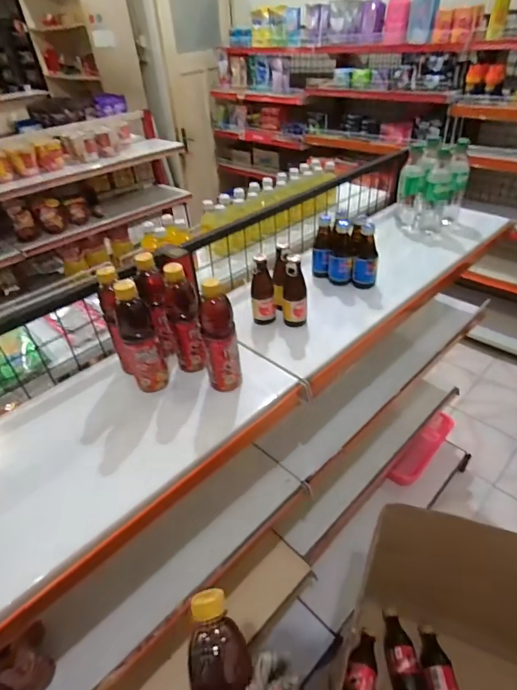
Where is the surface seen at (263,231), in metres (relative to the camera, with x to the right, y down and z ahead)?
(0.012, -0.264, 0.948)

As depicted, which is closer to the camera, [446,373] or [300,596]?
[300,596]

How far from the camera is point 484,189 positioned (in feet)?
7.05

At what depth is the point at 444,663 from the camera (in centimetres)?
82.7

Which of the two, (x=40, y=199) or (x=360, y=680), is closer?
(x=360, y=680)

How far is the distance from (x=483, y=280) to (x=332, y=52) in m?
1.49

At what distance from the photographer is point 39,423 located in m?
0.71

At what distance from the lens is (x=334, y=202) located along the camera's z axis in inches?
43.44

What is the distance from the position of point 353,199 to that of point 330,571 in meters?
1.11

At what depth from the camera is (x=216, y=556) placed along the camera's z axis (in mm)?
862

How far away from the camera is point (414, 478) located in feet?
5.25

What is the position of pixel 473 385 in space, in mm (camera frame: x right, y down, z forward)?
(1136, 212, 2162)

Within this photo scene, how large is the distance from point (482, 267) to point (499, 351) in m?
0.53

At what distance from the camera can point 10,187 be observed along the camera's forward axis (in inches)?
65.47

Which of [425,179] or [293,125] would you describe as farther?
[293,125]

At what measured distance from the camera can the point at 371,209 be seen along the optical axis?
1.23 m

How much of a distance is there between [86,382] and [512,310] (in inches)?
81.76

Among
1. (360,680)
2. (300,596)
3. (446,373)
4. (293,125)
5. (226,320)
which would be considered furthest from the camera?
(293,125)

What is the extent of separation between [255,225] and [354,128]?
167.5 centimetres

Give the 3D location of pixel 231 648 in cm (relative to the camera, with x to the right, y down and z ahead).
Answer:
(-2.2, 25.3, 34.2)

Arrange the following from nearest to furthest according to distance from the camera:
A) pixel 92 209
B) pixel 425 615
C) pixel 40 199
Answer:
pixel 425 615 → pixel 40 199 → pixel 92 209

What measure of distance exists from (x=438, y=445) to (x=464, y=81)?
157.0 cm

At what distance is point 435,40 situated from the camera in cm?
188.7
